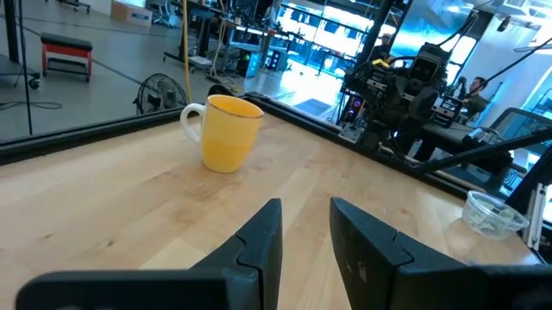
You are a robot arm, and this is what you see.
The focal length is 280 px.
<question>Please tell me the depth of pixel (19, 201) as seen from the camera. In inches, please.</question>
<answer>10.7 in</answer>
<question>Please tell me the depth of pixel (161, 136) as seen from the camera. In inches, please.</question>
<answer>19.0 in</answer>
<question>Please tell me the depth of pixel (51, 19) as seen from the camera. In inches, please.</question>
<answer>170.1 in</answer>
